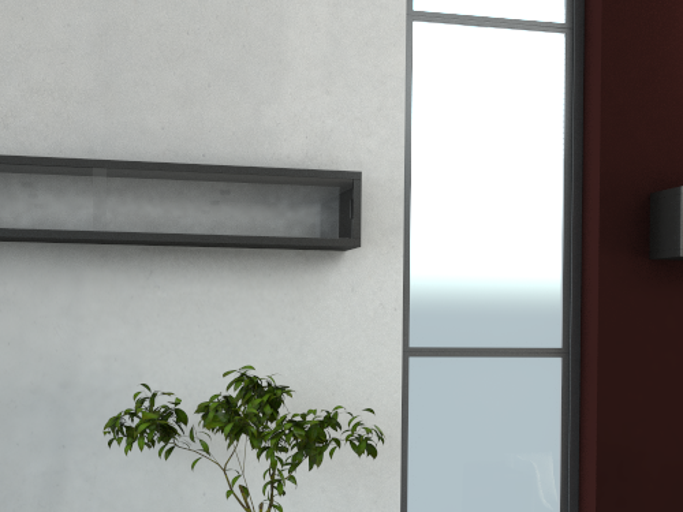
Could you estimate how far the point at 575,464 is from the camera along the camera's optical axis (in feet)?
18.0

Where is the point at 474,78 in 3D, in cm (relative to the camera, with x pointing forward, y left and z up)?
(550, -60, 80)

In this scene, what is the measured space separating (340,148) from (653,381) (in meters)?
1.76

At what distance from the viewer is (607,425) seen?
209 inches

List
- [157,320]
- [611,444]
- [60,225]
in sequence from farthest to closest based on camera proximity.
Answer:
[611,444]
[157,320]
[60,225]

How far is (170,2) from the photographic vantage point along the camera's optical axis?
504 centimetres

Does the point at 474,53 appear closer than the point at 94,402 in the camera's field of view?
No

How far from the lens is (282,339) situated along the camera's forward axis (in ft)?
16.6

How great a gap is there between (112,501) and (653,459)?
237 cm

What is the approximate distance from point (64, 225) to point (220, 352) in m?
0.83

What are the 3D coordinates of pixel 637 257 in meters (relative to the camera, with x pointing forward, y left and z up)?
(5.38, -1.33, 0.00)

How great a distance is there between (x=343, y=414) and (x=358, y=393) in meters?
0.11

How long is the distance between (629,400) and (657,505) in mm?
502

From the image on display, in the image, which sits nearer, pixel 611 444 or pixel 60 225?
pixel 60 225

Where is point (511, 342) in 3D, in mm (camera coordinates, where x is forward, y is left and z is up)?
(5474, -775, -392)

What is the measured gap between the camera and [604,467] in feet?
17.4

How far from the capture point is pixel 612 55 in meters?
5.41

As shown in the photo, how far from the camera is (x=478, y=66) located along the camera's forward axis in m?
5.51

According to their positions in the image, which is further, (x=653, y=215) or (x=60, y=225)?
(x=653, y=215)

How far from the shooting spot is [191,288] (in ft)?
16.4

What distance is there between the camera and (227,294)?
16.5 feet

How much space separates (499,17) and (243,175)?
1.55 metres

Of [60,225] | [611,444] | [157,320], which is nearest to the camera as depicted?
[60,225]
